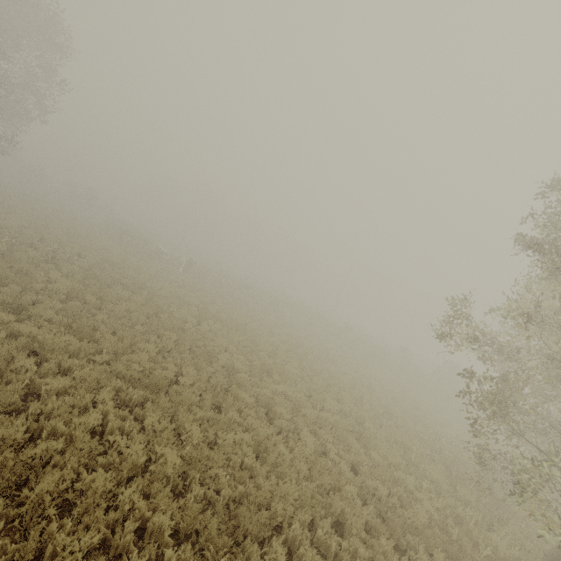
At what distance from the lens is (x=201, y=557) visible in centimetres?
473

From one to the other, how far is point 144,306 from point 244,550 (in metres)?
11.5

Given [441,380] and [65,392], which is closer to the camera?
[65,392]

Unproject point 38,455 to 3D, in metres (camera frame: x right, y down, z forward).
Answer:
(-4.08, 2.95, 4.73)

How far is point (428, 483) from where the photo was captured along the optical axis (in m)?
9.15

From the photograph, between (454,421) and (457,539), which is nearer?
(457,539)

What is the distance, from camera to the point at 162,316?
537 inches

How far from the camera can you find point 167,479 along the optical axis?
224 inches

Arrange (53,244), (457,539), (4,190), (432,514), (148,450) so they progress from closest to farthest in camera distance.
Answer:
(148,450)
(457,539)
(432,514)
(53,244)
(4,190)

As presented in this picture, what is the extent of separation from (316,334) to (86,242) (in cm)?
2235

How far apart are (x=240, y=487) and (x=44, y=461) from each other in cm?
374

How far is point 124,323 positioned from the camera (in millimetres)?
11414

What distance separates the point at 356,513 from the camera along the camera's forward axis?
7.00m

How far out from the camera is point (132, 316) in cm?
1173

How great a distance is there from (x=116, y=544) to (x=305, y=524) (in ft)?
12.3

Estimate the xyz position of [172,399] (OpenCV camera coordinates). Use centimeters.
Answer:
(-286, 314, 741)

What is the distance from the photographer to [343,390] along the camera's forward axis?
14664mm

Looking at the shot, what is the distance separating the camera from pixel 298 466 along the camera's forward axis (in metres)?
7.33

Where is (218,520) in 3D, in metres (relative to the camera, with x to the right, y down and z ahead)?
(-1.12, 4.36, 5.11)

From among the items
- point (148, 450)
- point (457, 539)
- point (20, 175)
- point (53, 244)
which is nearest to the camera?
point (148, 450)

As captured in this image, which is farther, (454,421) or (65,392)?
(454,421)

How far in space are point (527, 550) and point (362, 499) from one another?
5461 mm

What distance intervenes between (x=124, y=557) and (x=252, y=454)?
132 inches
